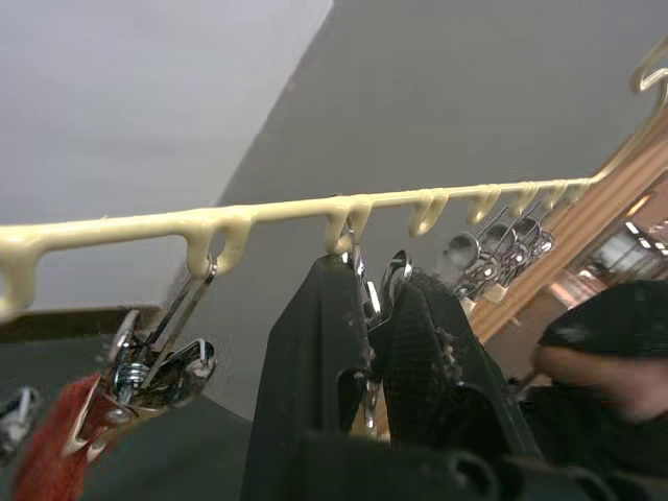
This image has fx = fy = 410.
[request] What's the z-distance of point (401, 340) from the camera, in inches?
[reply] 3.1 in
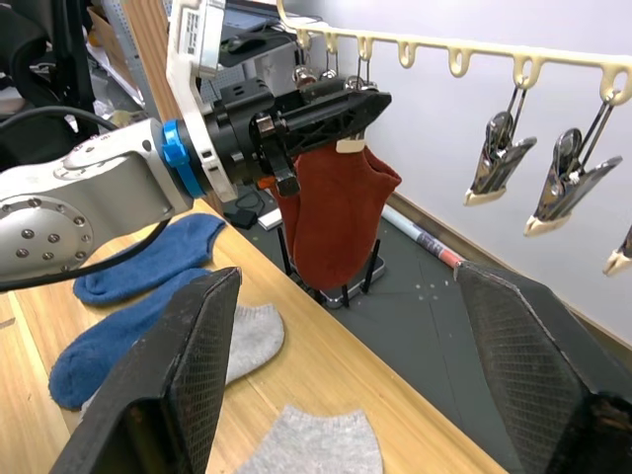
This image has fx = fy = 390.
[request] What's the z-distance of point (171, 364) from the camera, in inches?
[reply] 2.5 in
